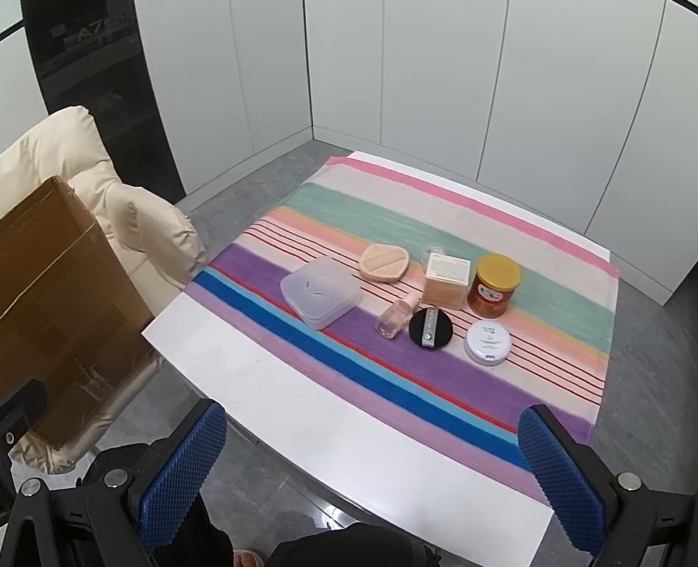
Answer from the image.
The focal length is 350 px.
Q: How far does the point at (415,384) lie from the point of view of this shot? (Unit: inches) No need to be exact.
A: Roughly 15 in from the viewpoint.
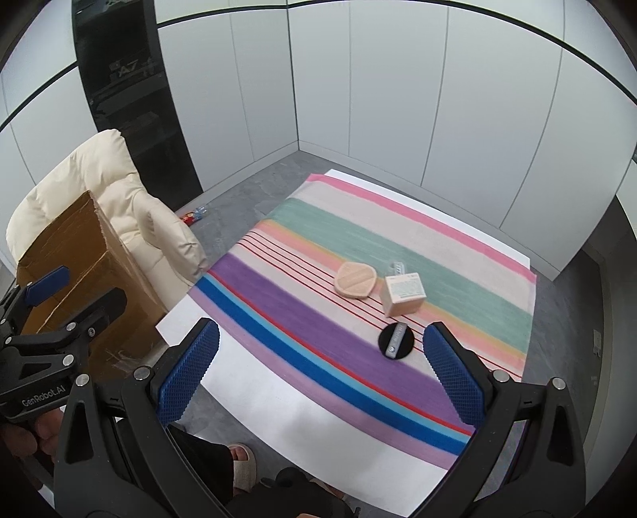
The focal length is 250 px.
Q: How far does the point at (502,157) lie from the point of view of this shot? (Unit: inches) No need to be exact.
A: Roughly 30 in from the viewpoint.
